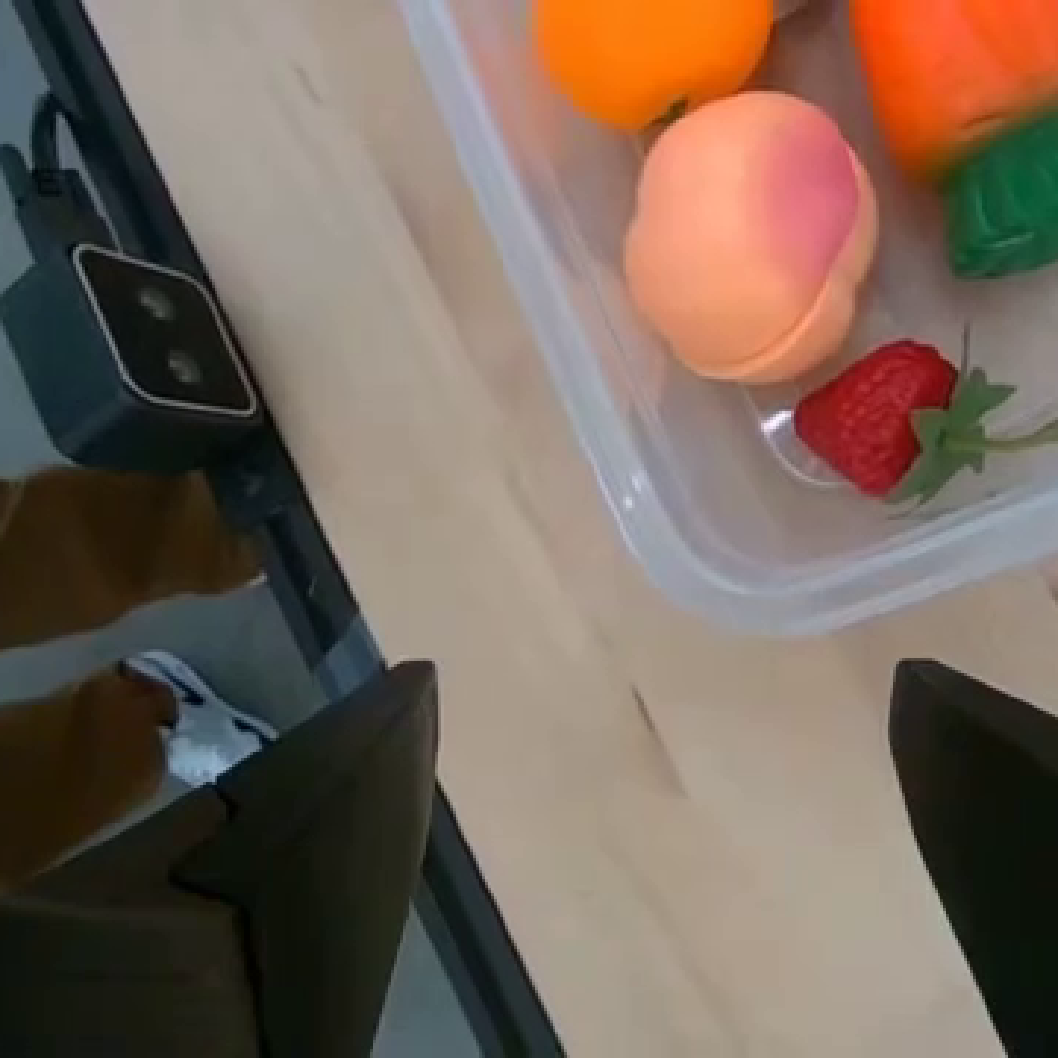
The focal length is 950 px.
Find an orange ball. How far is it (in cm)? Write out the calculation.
Location: (645, 57)
Endpoints: (545, 66), (756, 66)
Size in the image = 756 - 545 = 211 px
Actual size ≈ 4.5 cm
Depth = focal length · actual size / size in the image = 950 · 4.5 / 211 = 20.3 cm
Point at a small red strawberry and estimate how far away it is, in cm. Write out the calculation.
Location: (886, 421)
Endpoints: (897, 343), (952, 473)
Size in the image = √((952 - 897)² + (473 - 343)²) = 141 px
Actual size ≈ 2.9 cm
Depth = focal length · actual size / size in the image = 950 · 2.9 / 141 = 19.5 cm
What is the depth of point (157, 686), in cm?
101.3
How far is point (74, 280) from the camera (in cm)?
21.2
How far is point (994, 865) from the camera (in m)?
0.09
